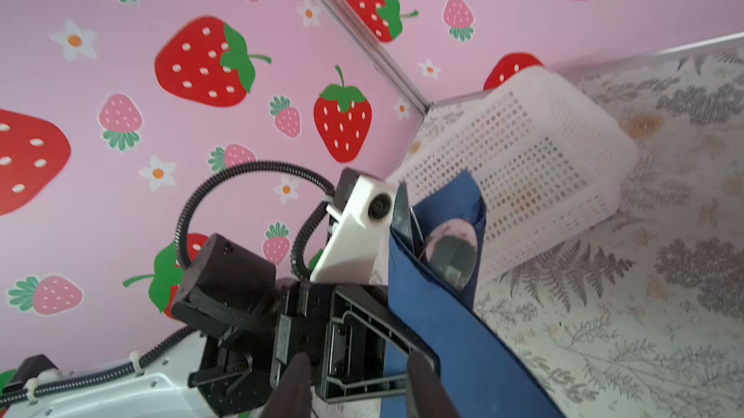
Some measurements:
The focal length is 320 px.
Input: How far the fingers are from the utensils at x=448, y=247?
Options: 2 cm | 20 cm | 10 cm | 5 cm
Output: 10 cm
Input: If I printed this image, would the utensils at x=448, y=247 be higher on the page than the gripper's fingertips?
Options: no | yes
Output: yes
